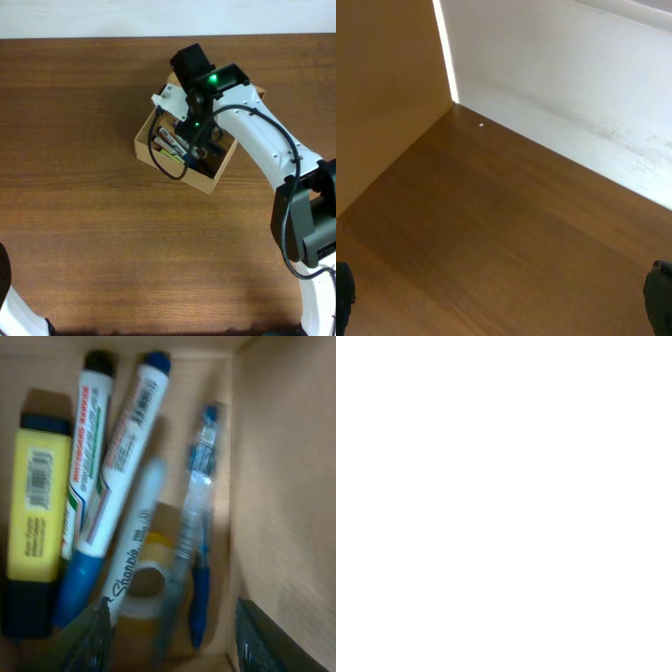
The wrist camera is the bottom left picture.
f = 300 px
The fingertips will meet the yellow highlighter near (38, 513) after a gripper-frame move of 2.6 inches to the left, 0.2 inches up and 2.3 inches forward.
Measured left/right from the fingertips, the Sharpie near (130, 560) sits 0.9 inches to the left.
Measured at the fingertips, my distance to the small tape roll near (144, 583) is 3.2 inches.
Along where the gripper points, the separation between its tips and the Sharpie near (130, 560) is 2.1 inches.
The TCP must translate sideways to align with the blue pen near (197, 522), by 0.5 inches to the right.
